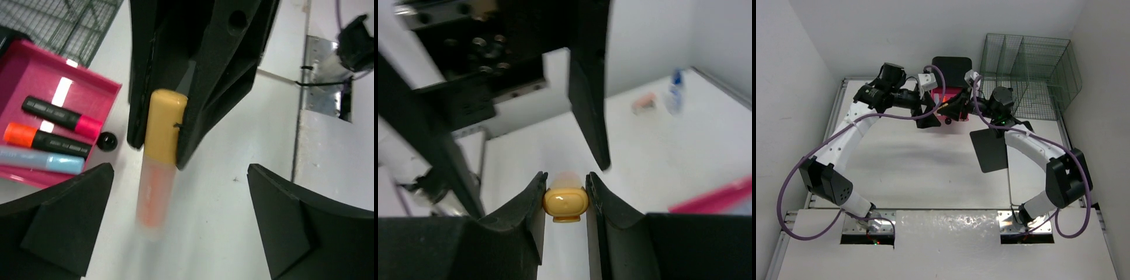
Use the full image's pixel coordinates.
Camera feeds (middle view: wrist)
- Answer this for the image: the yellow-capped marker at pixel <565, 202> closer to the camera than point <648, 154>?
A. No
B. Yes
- B
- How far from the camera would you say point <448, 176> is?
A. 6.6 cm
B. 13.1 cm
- B
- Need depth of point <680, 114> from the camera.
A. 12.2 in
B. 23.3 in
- B
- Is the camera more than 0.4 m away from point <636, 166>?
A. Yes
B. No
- A
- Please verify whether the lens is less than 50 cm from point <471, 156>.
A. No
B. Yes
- A
